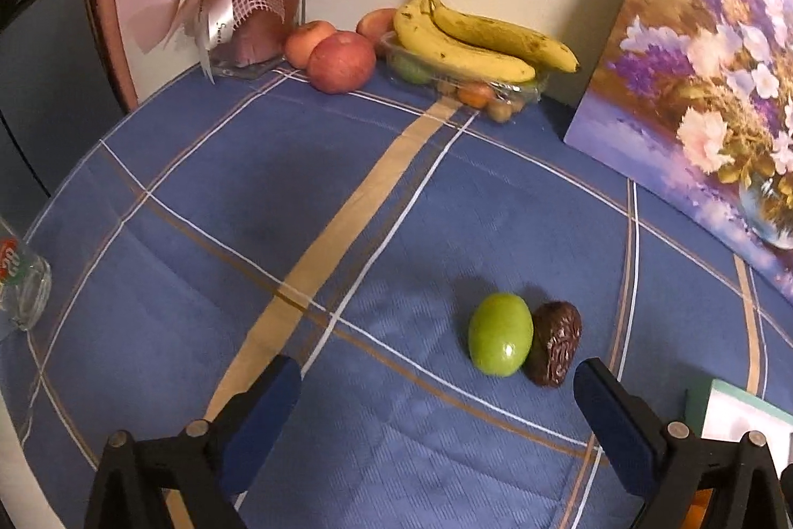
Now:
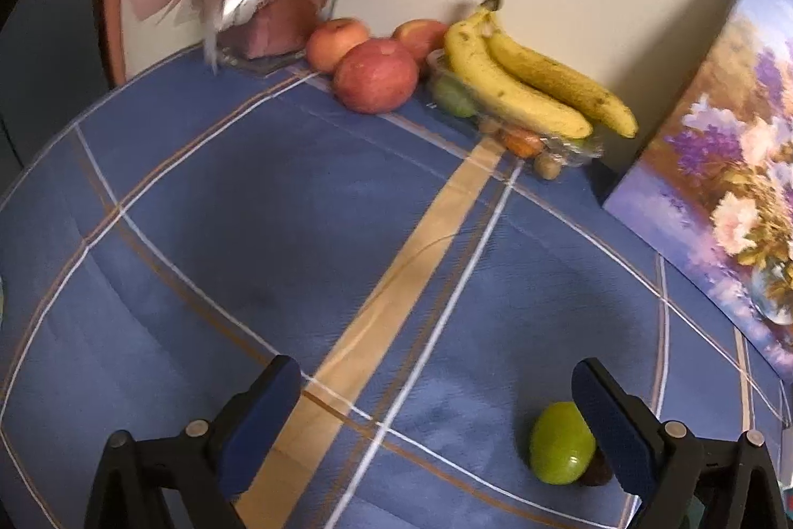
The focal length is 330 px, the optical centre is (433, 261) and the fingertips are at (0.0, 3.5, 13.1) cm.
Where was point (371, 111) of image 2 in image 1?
[341, 91]
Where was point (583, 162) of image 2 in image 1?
[530, 101]
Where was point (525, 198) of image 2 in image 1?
[476, 139]
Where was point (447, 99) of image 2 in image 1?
[406, 71]
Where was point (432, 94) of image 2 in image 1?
[393, 69]
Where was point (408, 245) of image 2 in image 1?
[365, 181]
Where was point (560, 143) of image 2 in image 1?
[507, 88]
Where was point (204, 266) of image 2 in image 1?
[214, 218]
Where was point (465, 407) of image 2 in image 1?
[409, 300]
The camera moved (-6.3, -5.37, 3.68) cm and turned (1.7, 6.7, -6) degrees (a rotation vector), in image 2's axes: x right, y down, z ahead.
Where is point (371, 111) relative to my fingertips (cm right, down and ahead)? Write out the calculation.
Same point in image 1: (341, 91)
Lens distortion: too large to triangulate
Depth by eye ~ 27.3 cm
Right of the camera ~ -5.7 cm
Down from the camera ~ -13.5 cm
Offset = (right, down, depth) - fingertips = (-5.7, -13.5, 27.3) - (0.0, 3.5, 13.1) = (-5.7, -17.0, 14.2) cm
Between the fingers? no
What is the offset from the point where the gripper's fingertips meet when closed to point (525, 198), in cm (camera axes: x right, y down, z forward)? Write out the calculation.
Same point in image 1: (476, 139)
Lens distortion: small
Corrected for the turn = (476, 139) rotated by (-1.7, -6.7, 6) degrees = (449, 154)
Parallax in x = 449 - 525 = -76 px
Pixels from centre = 449 - 433 = 16 px
Depth = (focal length * move right - pixels from centre * move ahead) / parallax = (330 * (-6.3) - 16 * 3.68) / (-76) = (-2079 - 58.88) / (-76) = -2137.88 / (-76) = 28.1 cm
Right of the camera ~ 8.1 cm
Down from the camera ~ -5.5 cm
Offset = (right, down, depth) - fingertips = (8.1, -5.5, 28.1) - (0.0, 3.5, 13.1) = (8.1, -9.0, 15.0) cm
Between the fingers? no
